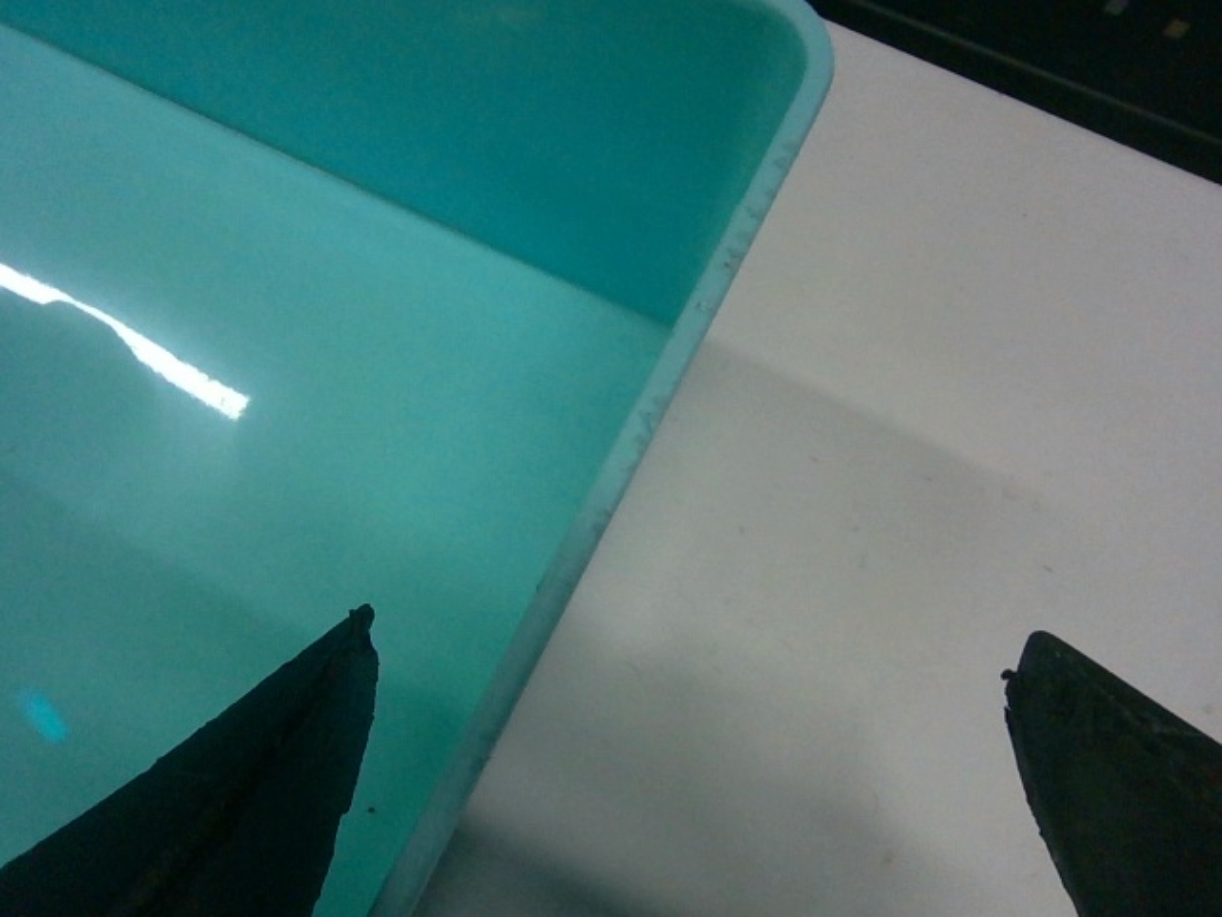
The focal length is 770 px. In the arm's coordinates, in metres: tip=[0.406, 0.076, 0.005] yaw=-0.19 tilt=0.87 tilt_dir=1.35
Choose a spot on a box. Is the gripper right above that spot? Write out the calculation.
Box: pixel (650, 423)
Spot straight below the gripper: (652, 689)
Gap right in the image ≈ -0.007 m
Gap up in the image ≈ 0.024 m
Image right, in the arm's axes = (cos(yaw), sin(yaw)) = (cos(-0.19), sin(-0.19)) = (0.982, -0.189)
Image up, in the arm's axes = (-sin(yaw), cos(yaw)) = (0.189, 0.982)
Move = gap right × image right + gap up × image up = -0.007 × (0.982, -0.189) + 0.024 × (0.189, 0.982) = (-0.002, 0.025) m
New position = tip + move = (0.406, 0.076) + (-0.002, 0.025) = (0.404, 0.101) m
Distance to move = √((-0.002)² + 0.025²) = 0.025 m
Lined up (within 0.02 m)? 0.025 ≥ 0.02, so no
